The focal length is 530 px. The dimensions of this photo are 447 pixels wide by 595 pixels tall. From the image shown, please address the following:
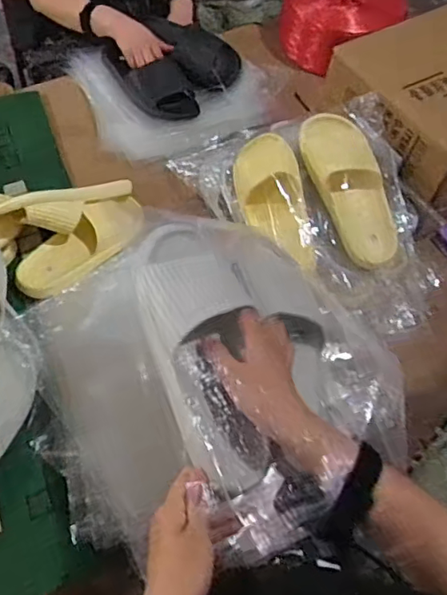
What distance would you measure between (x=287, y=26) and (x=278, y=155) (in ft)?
1.575

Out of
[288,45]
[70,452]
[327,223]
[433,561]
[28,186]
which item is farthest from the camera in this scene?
[288,45]

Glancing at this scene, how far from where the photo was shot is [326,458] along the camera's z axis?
0.448 meters

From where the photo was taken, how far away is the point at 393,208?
783 millimetres

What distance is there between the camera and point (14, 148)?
957 millimetres

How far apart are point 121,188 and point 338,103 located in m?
0.389

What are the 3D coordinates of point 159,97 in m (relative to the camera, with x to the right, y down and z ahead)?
(-0.122, -0.384, 0.971)

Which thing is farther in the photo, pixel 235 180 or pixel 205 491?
pixel 235 180

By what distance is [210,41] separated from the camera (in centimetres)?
100.7

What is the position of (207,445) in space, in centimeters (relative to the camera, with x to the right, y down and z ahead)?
(-1.4, 12.1, 47.1)

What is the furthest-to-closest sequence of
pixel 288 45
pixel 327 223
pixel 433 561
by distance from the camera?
pixel 288 45 > pixel 327 223 > pixel 433 561

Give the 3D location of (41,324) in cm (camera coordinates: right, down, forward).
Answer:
(-26.6, 3.6, 77.7)

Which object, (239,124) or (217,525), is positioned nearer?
(217,525)

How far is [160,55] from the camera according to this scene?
0.988 m

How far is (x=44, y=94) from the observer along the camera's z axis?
3.265 ft

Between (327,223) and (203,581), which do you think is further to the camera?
(327,223)

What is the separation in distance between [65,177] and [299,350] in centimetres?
57.2

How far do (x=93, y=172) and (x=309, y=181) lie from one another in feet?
1.289

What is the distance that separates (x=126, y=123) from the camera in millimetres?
959

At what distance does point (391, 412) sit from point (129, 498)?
1.181 ft

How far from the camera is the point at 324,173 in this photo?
0.775 metres

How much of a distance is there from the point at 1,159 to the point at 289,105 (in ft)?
1.840

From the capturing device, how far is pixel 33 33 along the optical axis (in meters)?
1.188
